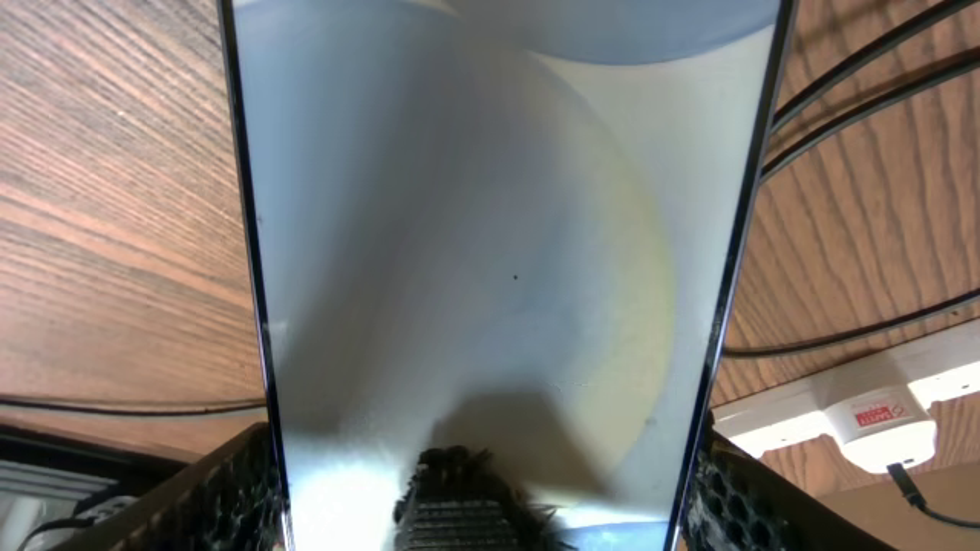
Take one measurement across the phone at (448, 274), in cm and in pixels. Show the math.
Actual size ≈ 7.4 cm
Edges: (251, 274), (735, 274)
Size in pixels = 735 - 251 = 484 px
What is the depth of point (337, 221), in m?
0.07
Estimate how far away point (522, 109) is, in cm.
6.7
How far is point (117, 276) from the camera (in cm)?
19.7
